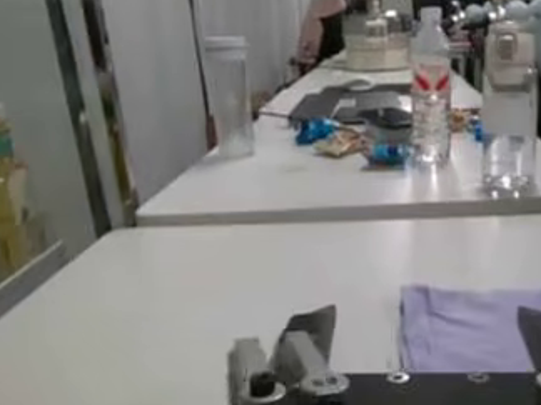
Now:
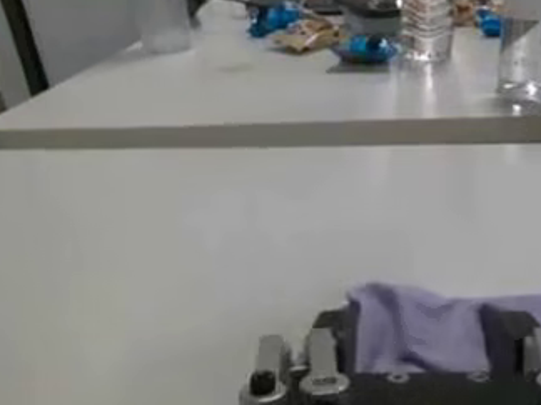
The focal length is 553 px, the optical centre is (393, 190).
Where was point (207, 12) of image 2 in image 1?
[259, 125]
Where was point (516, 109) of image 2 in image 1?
[495, 194]
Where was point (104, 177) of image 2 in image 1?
[232, 241]
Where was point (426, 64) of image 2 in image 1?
[432, 163]
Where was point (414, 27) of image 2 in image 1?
[422, 137]
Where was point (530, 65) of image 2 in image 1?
[502, 164]
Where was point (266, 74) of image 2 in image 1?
[316, 173]
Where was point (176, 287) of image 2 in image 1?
[299, 295]
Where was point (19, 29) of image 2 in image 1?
[81, 135]
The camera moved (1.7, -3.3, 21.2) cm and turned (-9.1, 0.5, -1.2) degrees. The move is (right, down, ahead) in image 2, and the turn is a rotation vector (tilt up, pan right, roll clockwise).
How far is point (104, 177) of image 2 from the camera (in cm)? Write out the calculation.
Match in image 1: (232, 241)
Lens distortion: small
Corrected for the turn = (232, 241) rotated by (9.1, -0.5, 1.2) degrees = (227, 150)
Parallax in x = 227 - 104 = 123 px
Pixels from centre = 227 - 393 = -166 px
Depth = (focal length * move right - pixels from centre * move ahead) / parallax = (553 * 1.7 - (-166) * 21.2) / 123 = (940.1 - (-3519.2)) / 123 = 4459.3 / 123 = 36.3 cm
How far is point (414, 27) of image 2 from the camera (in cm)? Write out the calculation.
Match in image 1: (422, 137)
Lens distortion: small
Corrected for the turn = (422, 137) rotated by (9.1, -0.5, 1.2) degrees = (420, 47)
Parallax in y = 47 - 27 = 20 px
Pixels from centre = 47 - 190 = -143 px
Depth = (focal length * move down - pixels from centre * move ahead) / parallax = (553 * (-3.3) - (-143) * 21.2) / 20 = (-1824.9 - (-3031.6)) / 20 = 1206.7 / 20 = 60.3 cm
